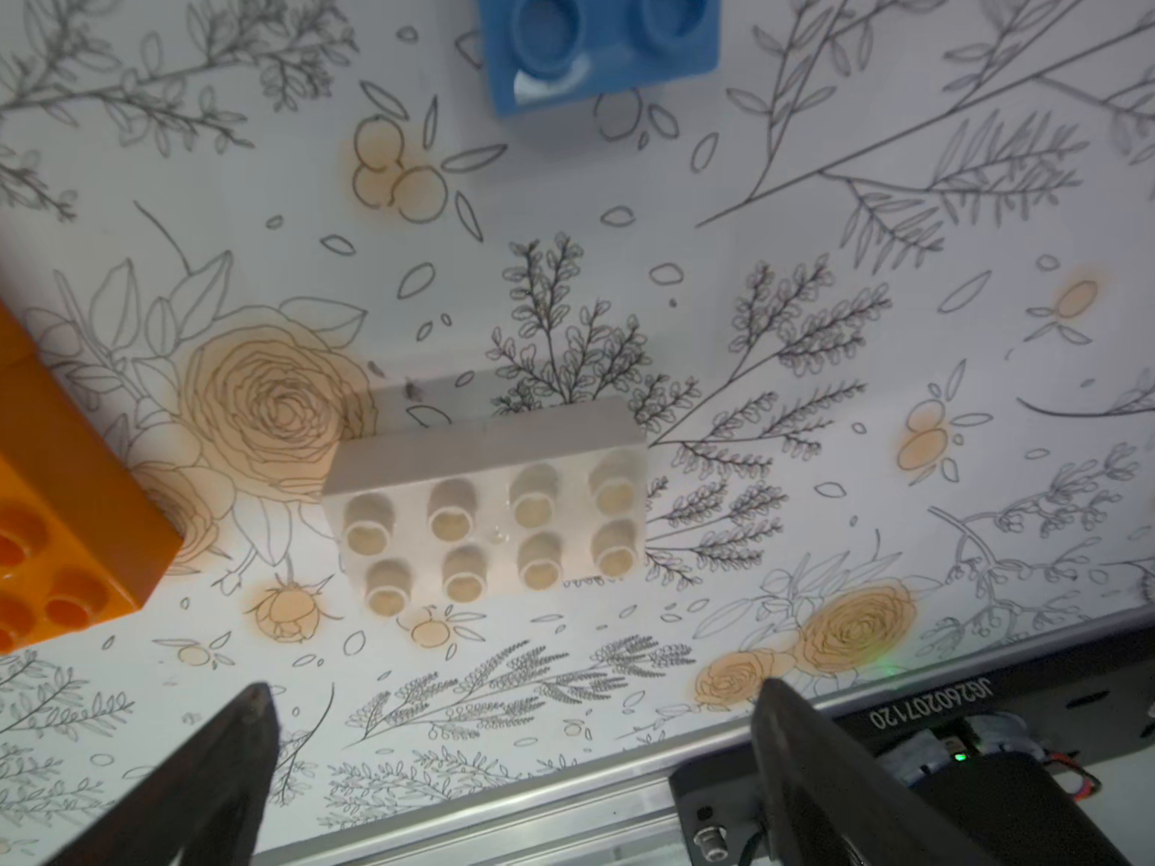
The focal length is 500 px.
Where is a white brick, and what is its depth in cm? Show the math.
Location: (488, 515)
Opposite edges: (335, 542), (645, 480)
Apparent size = sqrt((645 - 335)^2 + (542 - 480)^2) = 316 px
Real size ≈ 6.1 cm
Distance from the camera = focal length * real size / apparent size = 500 * 6.1 / 316 = 9.7 cm
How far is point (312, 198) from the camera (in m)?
0.09
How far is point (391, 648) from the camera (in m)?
0.14
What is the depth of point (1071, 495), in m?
0.14
